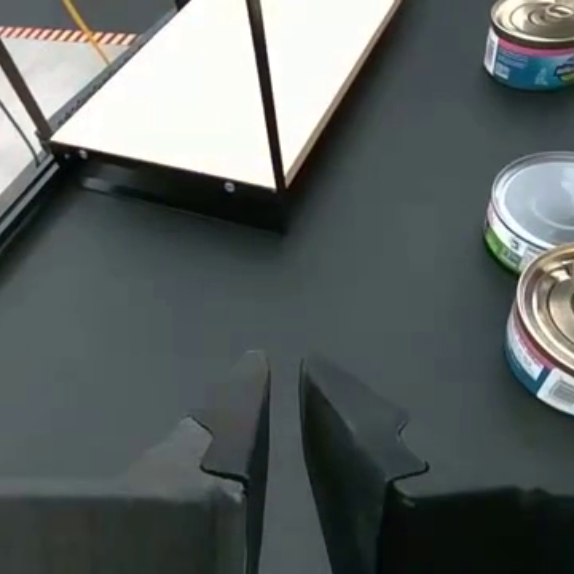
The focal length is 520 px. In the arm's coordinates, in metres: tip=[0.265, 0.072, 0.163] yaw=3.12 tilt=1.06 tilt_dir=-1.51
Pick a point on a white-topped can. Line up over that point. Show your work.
White-topped can: pixel (546, 212)
Spot straight below the gripper: (309, 567)
Offset right in the picture ≈ 0.153 m
Offset up in the picture ≈ 0.171 m
Picture right, in the arm's axes = (cos(yaw), sin(yaw)) = (cos(3.12), sin(3.12)) = (-1.000, 0.022)
Picture up, in the arm's axes = (-sin(yaw), cos(yaw)) = (-0.022, -1.000)
Move = offset right * picture right + offset up * picture up = 0.153 * (-1.000, 0.022) + 0.171 * (-0.022, -1.000) = (-0.157, -0.168) m
Goal = tip + move = (0.265, 0.072) + (-0.157, -0.168) = (0.108, -0.096) m
Length of the move = sqrt((-0.157)^2 + (-0.168)^2) = 0.230 m
Already lined up (within 0.02 m)? 0.230 >= 0.02, so no
